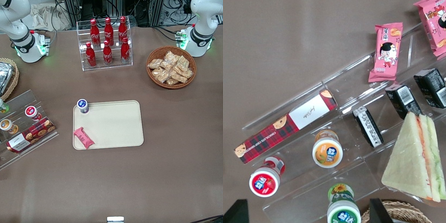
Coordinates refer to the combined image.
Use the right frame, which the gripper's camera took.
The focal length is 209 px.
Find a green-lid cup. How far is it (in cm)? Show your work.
Position in the image: (343, 217)
Edges: (327, 209), (358, 209)
Span in the image = 358 − 327 = 31 px
Actual span ≈ 5.0 cm
Depth = focal length × actual span / span in the image = 209 × 5.0 / 31 = 33.7 cm
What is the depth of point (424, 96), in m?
0.452
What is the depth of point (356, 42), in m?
0.496
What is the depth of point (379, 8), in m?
0.479
